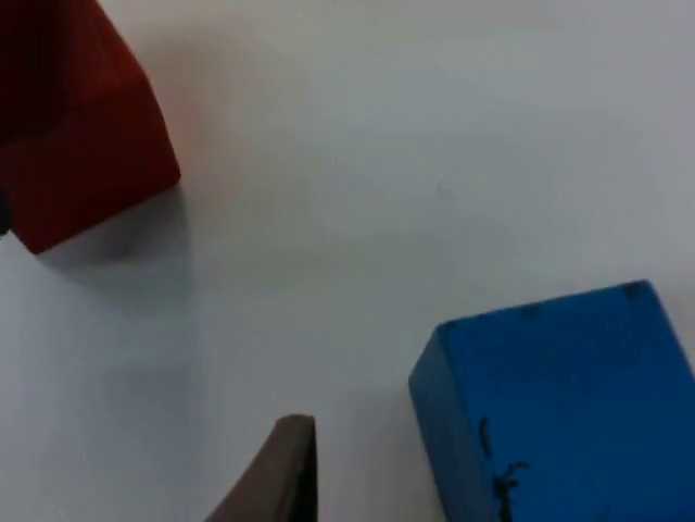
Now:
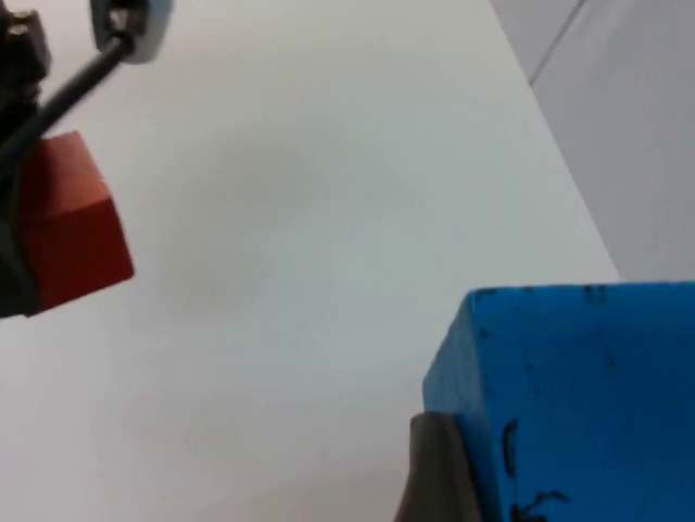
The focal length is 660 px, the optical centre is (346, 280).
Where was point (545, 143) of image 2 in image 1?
out of view
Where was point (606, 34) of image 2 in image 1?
out of view
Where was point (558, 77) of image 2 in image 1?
out of view
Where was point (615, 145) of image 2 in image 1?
out of view
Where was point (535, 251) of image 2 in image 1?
out of view
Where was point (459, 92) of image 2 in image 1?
out of view
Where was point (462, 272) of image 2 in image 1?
out of view
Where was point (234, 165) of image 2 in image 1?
out of view
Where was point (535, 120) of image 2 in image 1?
out of view
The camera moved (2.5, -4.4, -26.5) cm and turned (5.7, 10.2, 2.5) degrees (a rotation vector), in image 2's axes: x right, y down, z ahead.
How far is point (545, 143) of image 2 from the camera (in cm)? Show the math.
Match in image 1: out of view, so can't triangulate
Estimated depth ≈ 60.9 cm
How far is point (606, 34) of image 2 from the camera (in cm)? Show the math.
Match in image 1: out of view, so can't triangulate
Estimated depth ≈ 53.1 cm
